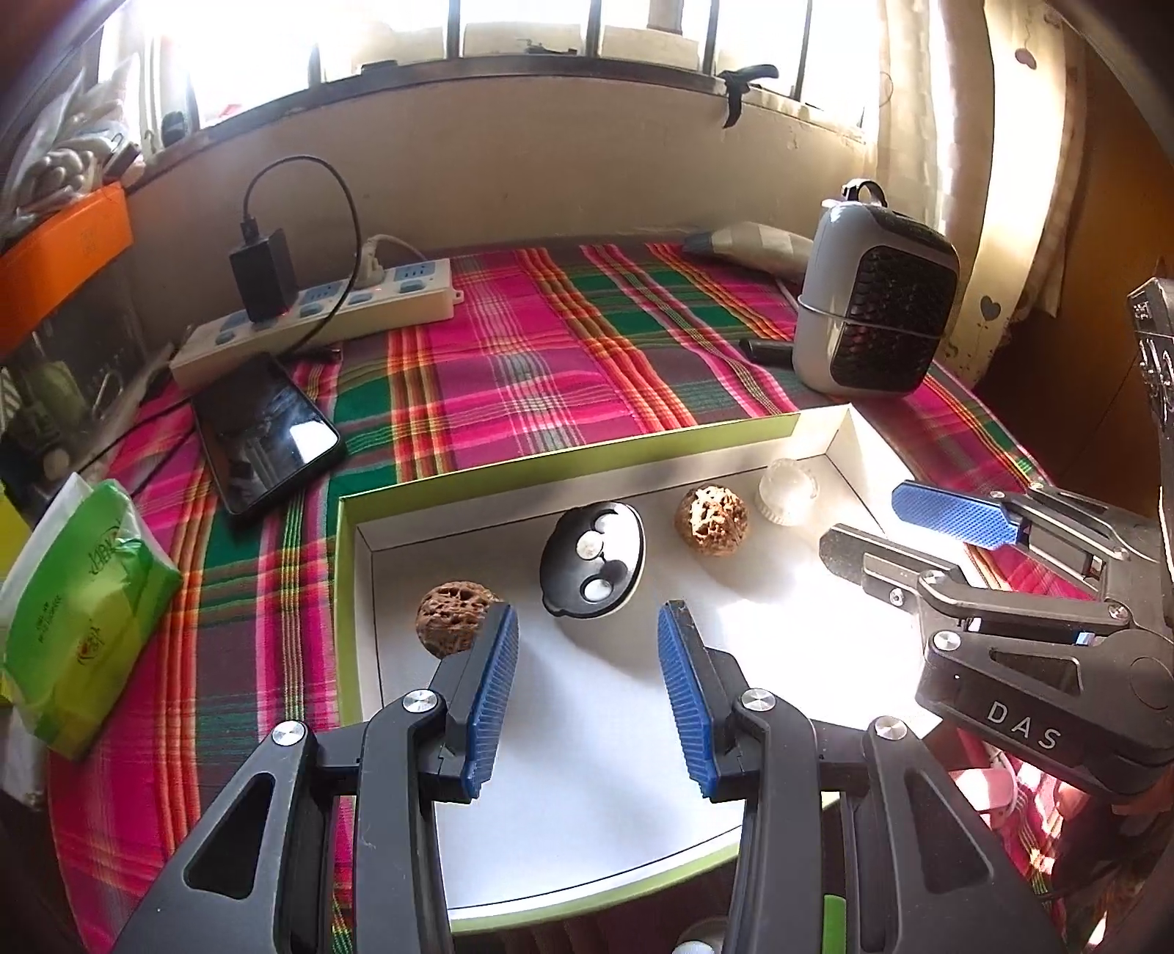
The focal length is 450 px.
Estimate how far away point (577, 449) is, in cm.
17.0
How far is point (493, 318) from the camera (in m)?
0.310
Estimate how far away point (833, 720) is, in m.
0.137
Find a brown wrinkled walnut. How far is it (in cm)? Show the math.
Pixel: (711, 521)
Opposite edges: (684, 498), (741, 541)
Apparent span = √((741 − 684)² + (541 − 498)²) = 71 px
Physical span ≈ 2.9 cm
Distance = focal length × physical span / apparent span = 450 × 2.9 / 71 = 18.4 cm
